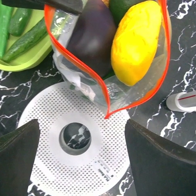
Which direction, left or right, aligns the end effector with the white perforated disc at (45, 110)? Left.
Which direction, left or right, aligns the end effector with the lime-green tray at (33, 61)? Left.
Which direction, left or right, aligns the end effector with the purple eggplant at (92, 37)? Right.
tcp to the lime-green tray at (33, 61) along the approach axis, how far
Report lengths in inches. 6.3 in.
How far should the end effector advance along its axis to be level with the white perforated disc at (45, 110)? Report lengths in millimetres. 98 mm.
